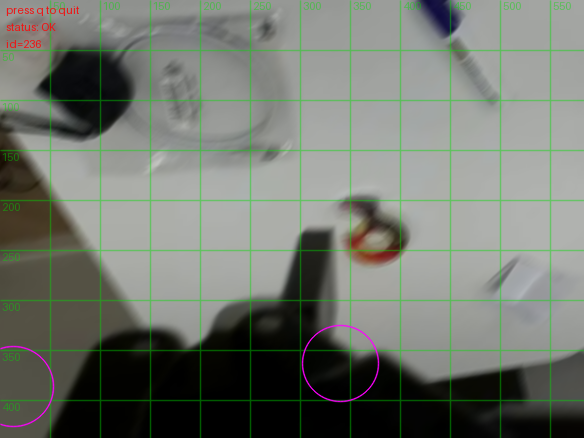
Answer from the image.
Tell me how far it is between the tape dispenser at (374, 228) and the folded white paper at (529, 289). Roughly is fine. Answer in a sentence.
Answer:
It's about 21 cm.
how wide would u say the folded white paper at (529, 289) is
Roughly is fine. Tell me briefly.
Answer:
Around 6 cm, I'd say.
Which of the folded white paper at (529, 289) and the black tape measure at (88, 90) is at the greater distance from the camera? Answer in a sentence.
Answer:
My answer is the folded white paper.
